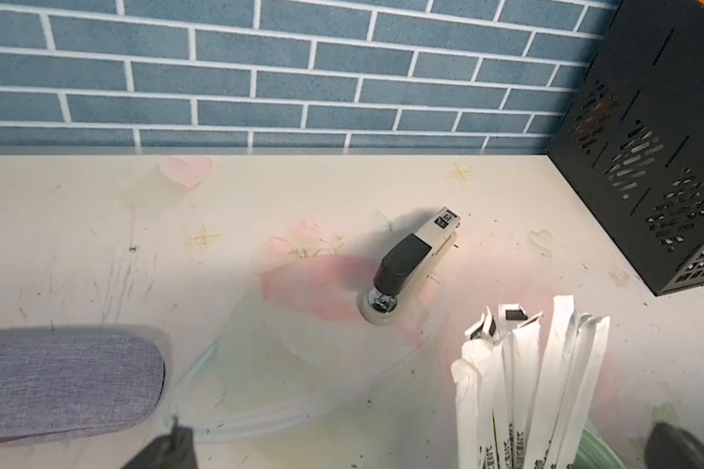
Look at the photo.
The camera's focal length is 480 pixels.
From the tips of the fingers, how far is it to the stapler at x=410, y=264?

33.9 centimeters from the fingertips.

